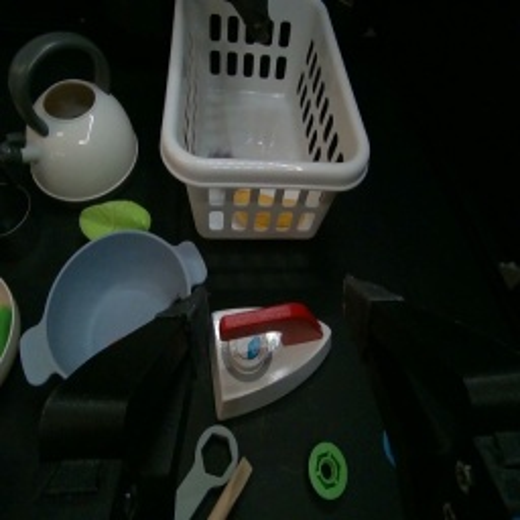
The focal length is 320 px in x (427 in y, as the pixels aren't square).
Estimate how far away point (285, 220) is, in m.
0.35
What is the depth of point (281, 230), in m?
0.36
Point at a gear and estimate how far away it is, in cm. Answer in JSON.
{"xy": [332, 470], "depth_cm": 26.7}
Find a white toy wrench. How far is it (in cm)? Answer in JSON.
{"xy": [206, 480], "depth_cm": 25.0}
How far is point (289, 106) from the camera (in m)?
0.50
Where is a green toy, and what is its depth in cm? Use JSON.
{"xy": [112, 214], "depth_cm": 33.5}
